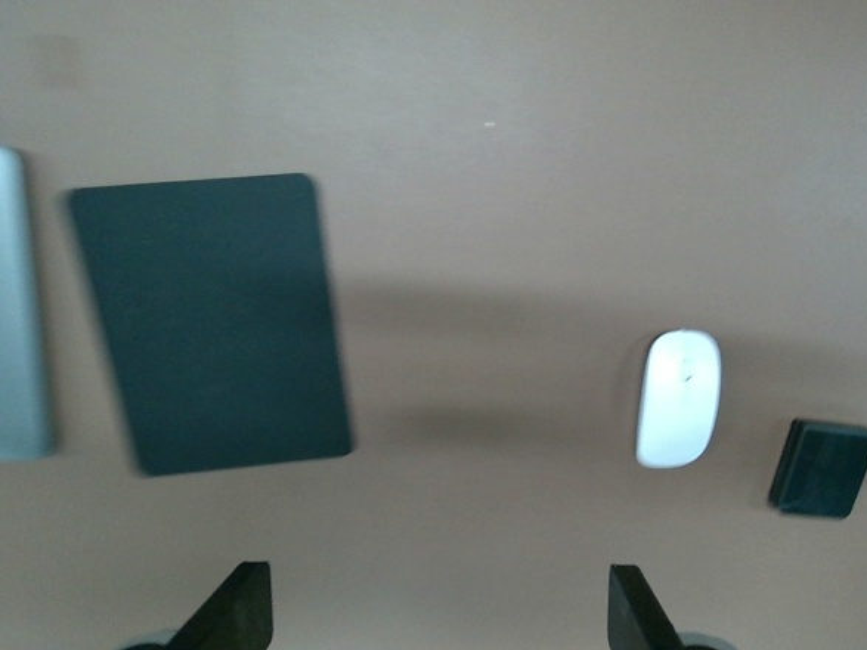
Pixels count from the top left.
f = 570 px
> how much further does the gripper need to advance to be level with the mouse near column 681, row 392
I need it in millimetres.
283 mm
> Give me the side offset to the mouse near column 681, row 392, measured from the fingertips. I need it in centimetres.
16.9 cm right
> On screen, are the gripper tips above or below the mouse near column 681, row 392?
below
